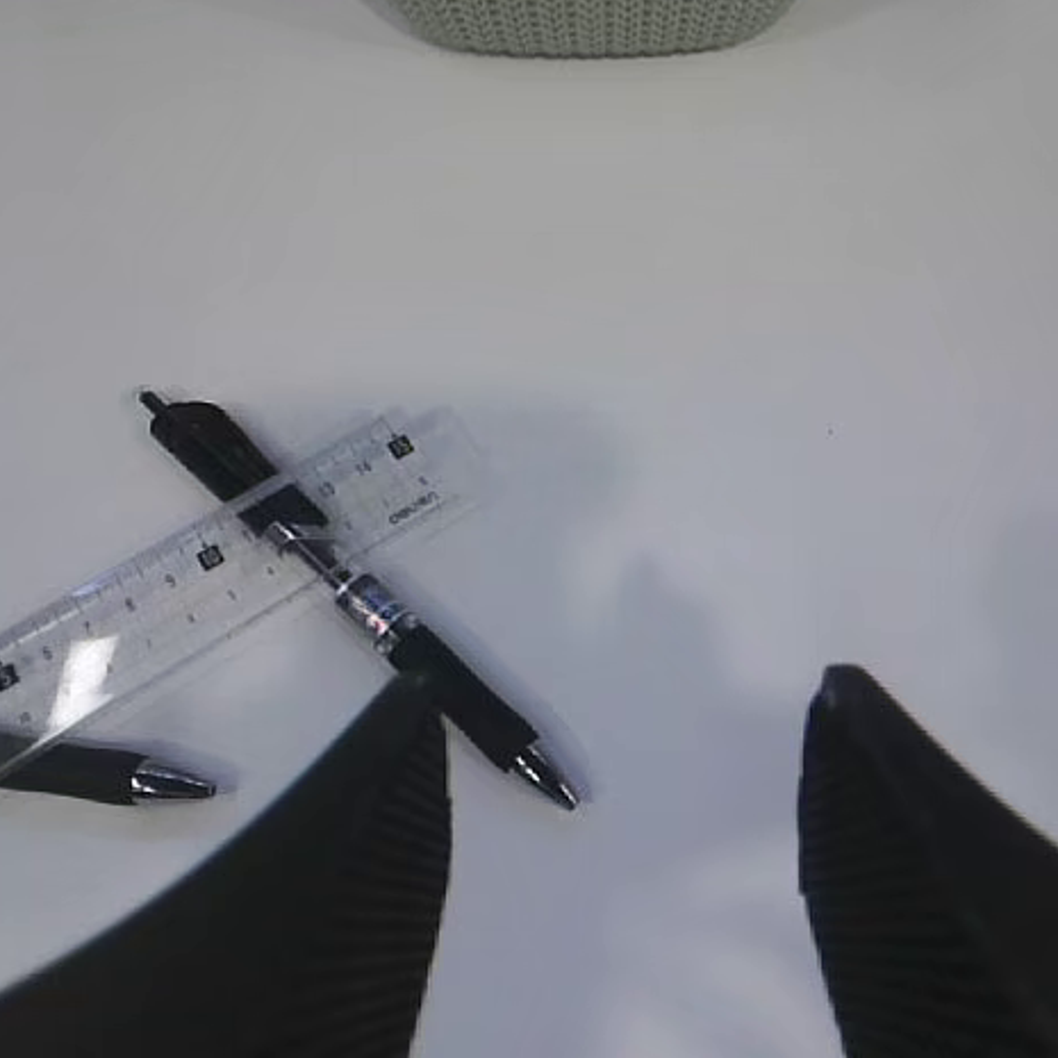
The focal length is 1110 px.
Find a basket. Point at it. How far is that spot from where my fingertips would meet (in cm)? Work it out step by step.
Where the fingertips would meet: pixel (619, 704), depth ≈ 12.1 cm
Basket: pixel (579, 1), depth ≈ 29.5 cm
Ahead = object depth − fingertip depth = 29.5 − 12.1 = 17.4 cm
Right of the fingertips ≈ -1.2 cm
Down from the fingertips ≈ -14.9 cm
Distance = √(ahead² + right² + down²) = √(17.4² + (-1.2)² + (-14.9)²) = 22.9 cm
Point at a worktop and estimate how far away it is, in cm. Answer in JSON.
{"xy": [990, 306], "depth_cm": 29.4}
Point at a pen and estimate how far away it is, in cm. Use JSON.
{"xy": [351, 604], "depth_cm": 25.6}
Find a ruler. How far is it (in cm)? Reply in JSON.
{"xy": [174, 581], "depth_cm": 25.7}
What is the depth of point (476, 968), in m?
0.236
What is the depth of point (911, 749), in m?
0.097
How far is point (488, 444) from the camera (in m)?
0.280
